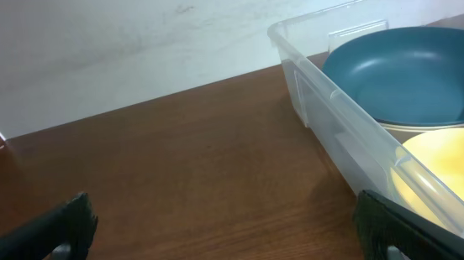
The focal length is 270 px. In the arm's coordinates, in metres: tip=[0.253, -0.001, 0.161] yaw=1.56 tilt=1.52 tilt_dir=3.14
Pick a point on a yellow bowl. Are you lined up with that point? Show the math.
Yellow bowl: at (453, 167)
Spot straight below the gripper: below the image
Error right in the image ≈ 0.176 m
Error up in the image ≈ 0.119 m
Image right, in the arm's axes = (cos(yaw), sin(yaw)) = (cos(1.56), sin(1.56)) = (0.011, 1.000)
Image up, in the arm's axes = (-sin(yaw), cos(yaw)) = (-1.000, 0.011)
Move = error right · image right + error up · image up = 0.176 · (0.011, 1.000) + 0.119 · (-1.000, 0.011) = (-0.117, 0.177) m
Goal = tip + move = (0.253, -0.001) + (-0.117, 0.177) = (0.136, 0.176) m
Distance to move = √((-0.117)² + 0.177²) = 0.212 m
Lined up (within 0.02 m)? 0.212 ≥ 0.02, so no
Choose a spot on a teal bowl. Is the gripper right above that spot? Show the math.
Teal bowl: at (402, 71)
Spot straight below the gripper: below the image
Error right in the image ≈ 0.229 m
Error up in the image ≈ 0.299 m
Image right, in the arm's axes = (cos(yaw), sin(yaw)) = (cos(1.56), sin(1.56)) = (0.011, 1.000)
Image up, in the arm's axes = (-sin(yaw), cos(yaw)) = (-1.000, 0.011)
Move = error right · image right + error up · image up = 0.229 · (0.011, 1.000) + 0.299 · (-1.000, 0.011) = (-0.296, 0.232) m
Goal = tip + move = (0.253, -0.001) + (-0.296, 0.232) = (-0.043, 0.231) m
Distance to move = √((-0.296)² + 0.232²) = 0.376 m
Lined up (within 0.02 m)? 0.376 ≥ 0.02, so no
